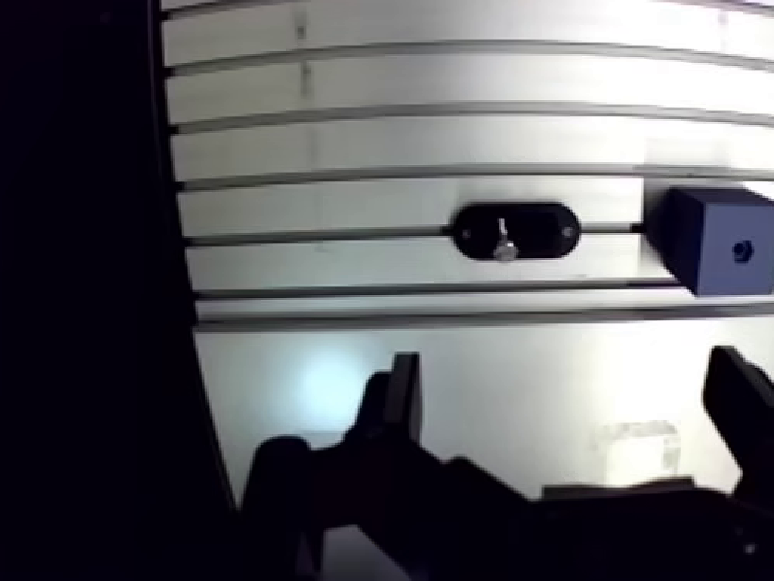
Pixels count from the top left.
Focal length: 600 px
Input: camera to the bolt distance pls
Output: roughly 17.5 inches
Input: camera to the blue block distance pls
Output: roughly 16.6 inches
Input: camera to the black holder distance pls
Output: roughly 18.6 inches
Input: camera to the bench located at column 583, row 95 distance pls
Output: roughly 17.6 inches
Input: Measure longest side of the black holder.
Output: roughly 4.4 inches
